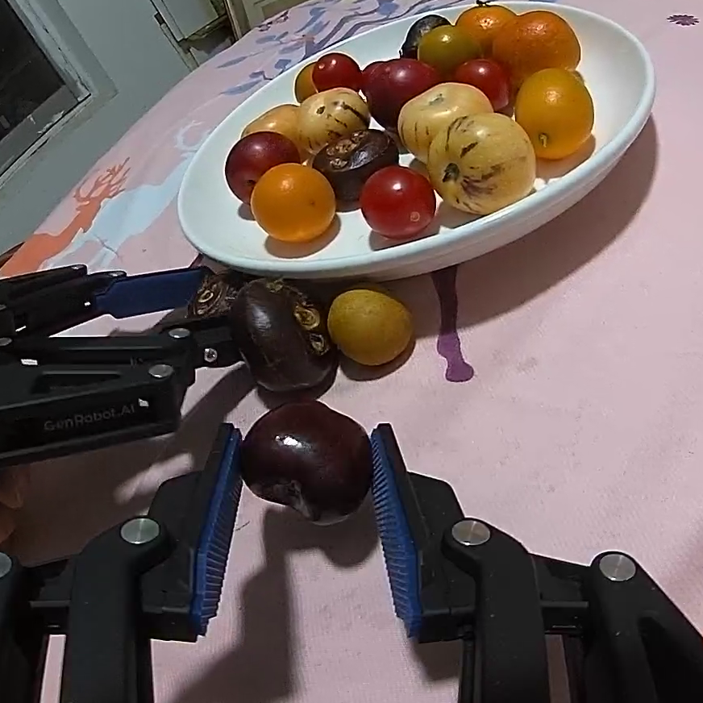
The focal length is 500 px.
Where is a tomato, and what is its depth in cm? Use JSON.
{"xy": [400, 201], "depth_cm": 18.0}
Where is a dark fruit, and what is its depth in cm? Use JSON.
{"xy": [305, 456], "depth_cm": 11.1}
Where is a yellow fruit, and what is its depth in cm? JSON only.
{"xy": [368, 322], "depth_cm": 16.0}
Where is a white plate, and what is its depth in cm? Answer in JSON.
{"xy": [615, 67], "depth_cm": 18.7}
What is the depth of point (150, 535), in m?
0.075
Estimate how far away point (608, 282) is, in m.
0.146
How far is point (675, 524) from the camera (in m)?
0.088
